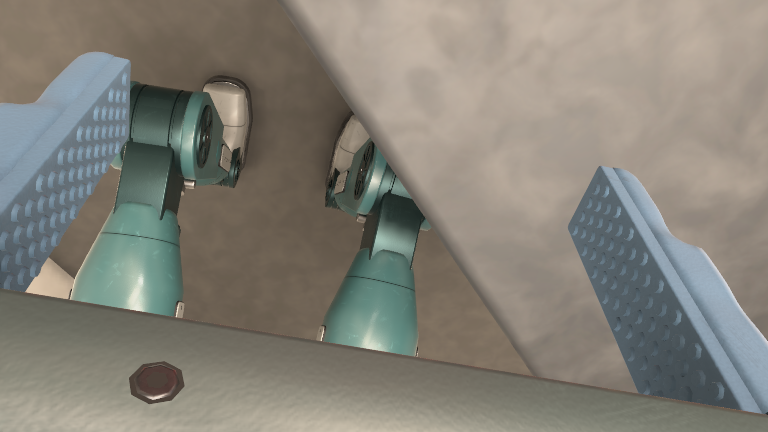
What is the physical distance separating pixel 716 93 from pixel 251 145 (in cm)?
96.4

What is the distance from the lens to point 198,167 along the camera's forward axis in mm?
732

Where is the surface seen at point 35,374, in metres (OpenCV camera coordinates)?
(-0.031, 0.014, 0.055)

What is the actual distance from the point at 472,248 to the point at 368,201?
1.032 feet

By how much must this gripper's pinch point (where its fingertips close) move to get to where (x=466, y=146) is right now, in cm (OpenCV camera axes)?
(5.4, -2.7, 23.4)

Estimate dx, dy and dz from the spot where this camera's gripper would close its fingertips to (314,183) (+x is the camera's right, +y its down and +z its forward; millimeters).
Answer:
(-136, -50, 1118)

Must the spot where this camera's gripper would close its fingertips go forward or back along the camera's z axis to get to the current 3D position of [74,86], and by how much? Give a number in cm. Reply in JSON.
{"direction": "back", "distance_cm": 3.1}

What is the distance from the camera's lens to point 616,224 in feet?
0.459

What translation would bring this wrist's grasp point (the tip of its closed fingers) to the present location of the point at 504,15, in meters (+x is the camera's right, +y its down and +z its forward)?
(0.068, -0.092, 0.188)

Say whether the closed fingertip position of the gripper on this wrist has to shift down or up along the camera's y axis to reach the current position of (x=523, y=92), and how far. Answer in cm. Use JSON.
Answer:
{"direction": "up", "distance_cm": 5.6}

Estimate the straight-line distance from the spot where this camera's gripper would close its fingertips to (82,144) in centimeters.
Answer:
6.3

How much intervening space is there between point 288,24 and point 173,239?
53.4 centimetres

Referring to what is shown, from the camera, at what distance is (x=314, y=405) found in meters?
0.060

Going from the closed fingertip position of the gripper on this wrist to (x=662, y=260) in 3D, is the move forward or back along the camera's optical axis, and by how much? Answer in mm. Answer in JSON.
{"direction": "back", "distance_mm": 27}

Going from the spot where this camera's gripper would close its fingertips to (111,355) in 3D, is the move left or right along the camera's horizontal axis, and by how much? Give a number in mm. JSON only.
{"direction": "left", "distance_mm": 22}

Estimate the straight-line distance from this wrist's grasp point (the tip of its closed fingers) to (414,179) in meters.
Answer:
0.249

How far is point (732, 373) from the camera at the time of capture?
0.101 meters

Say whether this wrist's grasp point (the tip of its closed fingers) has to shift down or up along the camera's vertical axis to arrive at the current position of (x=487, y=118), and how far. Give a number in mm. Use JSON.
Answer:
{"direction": "up", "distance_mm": 42}

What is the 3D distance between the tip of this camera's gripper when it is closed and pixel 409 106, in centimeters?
22.4

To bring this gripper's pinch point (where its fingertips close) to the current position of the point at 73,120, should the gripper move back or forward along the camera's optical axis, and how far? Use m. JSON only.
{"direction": "back", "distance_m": 0.039}
